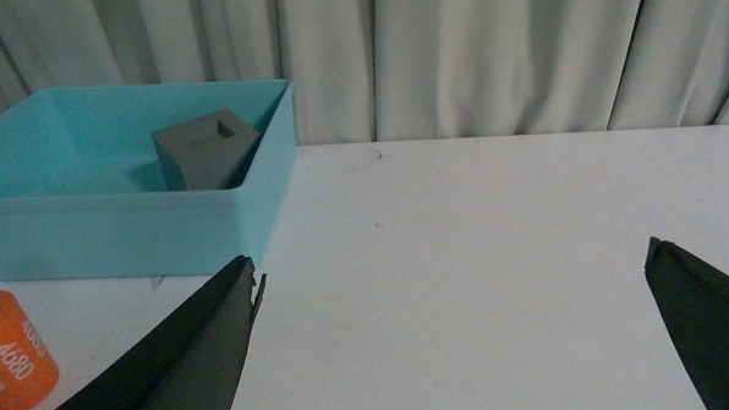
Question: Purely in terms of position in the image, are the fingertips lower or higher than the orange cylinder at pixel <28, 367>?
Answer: In the image, the fingertips appear higher than the orange cylinder at pixel <28, 367>.

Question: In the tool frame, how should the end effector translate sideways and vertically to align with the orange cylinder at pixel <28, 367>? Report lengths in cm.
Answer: In the gripper frame, pointing the fingers straight at the orange cylinder at pixel <28, 367> calls for a shift of 26.3cm left and 23.1cm down.

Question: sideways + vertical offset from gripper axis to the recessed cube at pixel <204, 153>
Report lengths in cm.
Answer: To line the gripper up with the recessed cube at pixel <204, 153> in its own frame, it should move 19.8cm left and 17.8cm down.

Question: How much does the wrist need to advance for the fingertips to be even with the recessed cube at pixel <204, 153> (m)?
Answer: Estimated 0.345m.

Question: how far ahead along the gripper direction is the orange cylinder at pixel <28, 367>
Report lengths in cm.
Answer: 13.9cm.

